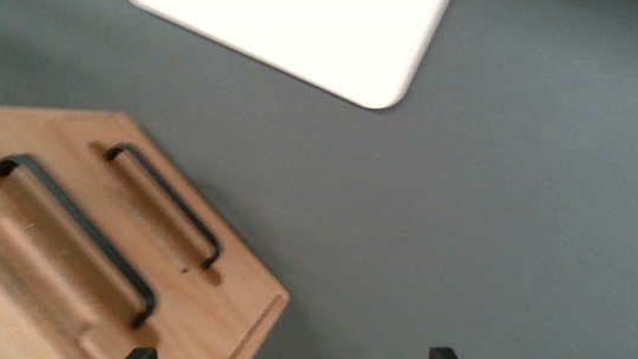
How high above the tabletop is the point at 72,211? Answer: It's 10 inches up.
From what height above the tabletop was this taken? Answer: The camera is at 23 inches.
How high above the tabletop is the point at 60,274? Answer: It's 12 inches up.
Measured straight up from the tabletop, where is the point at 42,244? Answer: It's 11 inches up.
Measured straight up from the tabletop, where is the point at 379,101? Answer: Its height is 0 inches.
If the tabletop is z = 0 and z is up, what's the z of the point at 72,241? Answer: It's 10 inches up.
